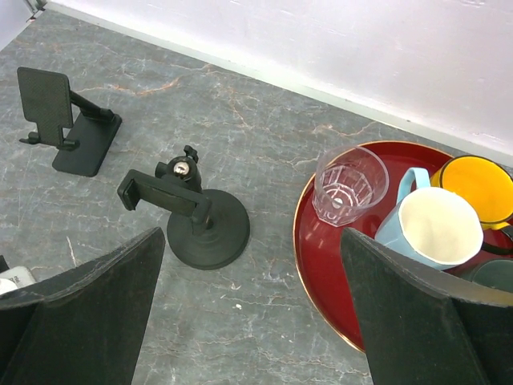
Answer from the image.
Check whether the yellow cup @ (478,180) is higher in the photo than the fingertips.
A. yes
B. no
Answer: A
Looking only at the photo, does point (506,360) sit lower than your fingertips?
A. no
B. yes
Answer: B
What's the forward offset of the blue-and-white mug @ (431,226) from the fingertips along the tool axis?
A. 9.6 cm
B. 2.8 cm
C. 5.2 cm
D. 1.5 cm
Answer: A
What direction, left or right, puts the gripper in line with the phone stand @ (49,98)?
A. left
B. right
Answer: A
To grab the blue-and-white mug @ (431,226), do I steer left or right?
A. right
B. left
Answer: A
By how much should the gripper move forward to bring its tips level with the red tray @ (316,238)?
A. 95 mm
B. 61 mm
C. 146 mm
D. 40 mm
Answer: C
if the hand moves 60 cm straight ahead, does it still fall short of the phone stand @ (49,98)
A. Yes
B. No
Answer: B
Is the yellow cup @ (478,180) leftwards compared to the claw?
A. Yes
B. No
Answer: B
